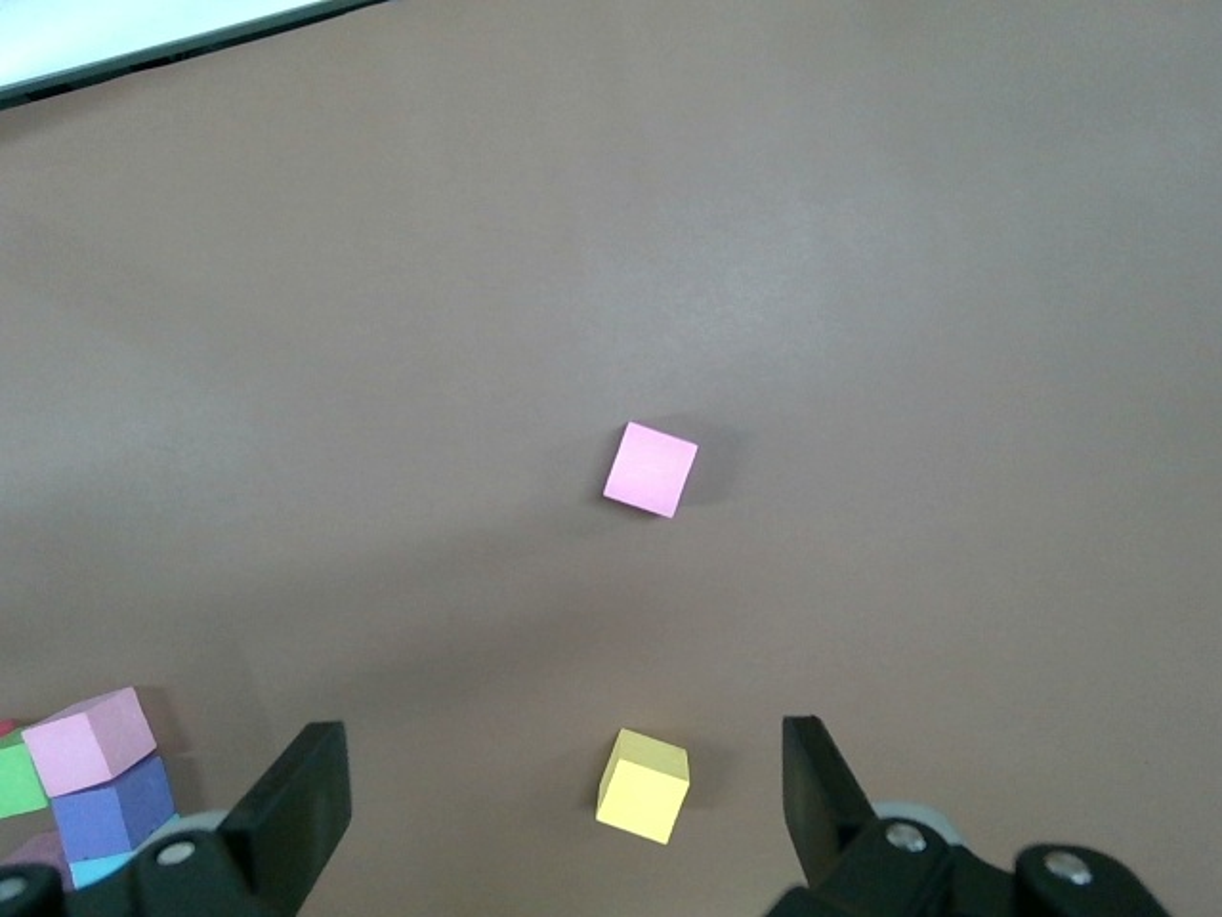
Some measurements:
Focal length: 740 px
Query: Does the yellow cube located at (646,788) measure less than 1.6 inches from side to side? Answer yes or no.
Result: No.
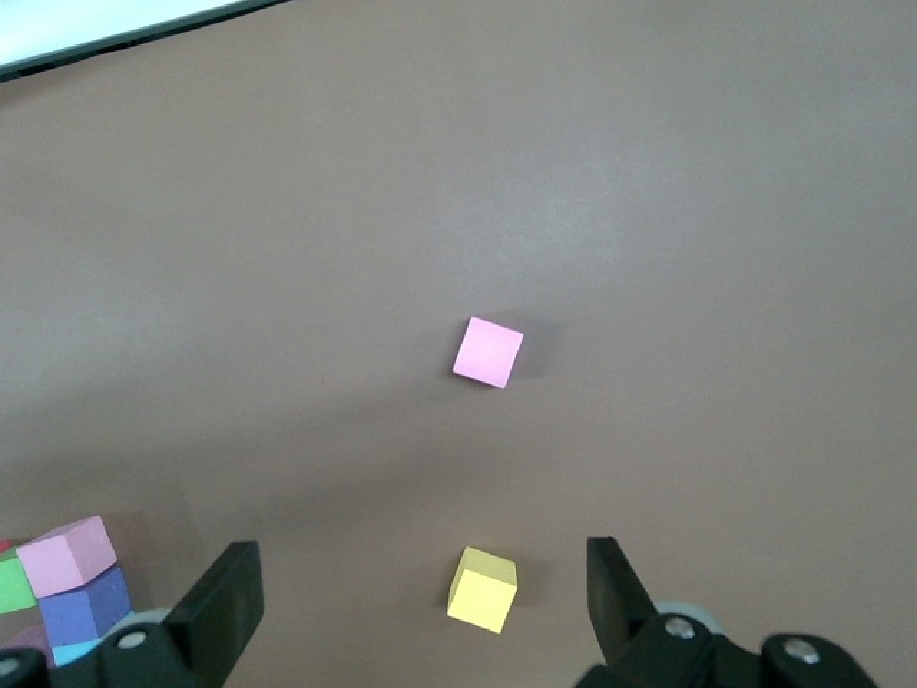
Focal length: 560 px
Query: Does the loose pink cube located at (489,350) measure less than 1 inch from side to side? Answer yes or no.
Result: No.
